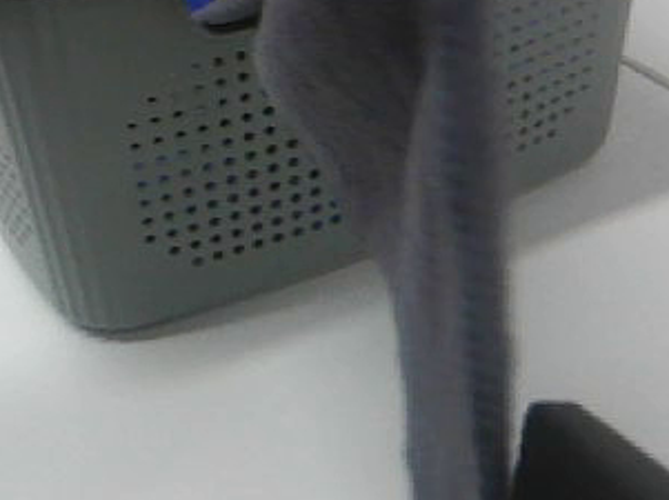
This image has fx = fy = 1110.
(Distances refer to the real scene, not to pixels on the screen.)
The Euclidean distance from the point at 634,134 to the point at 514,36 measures 11.1 cm.
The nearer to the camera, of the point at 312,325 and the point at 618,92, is the point at 312,325.
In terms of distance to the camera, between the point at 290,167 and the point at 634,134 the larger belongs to the point at 634,134.
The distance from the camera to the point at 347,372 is 43.8 cm.
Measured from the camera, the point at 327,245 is 46.5 cm away.
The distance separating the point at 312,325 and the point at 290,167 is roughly 6.8 cm.
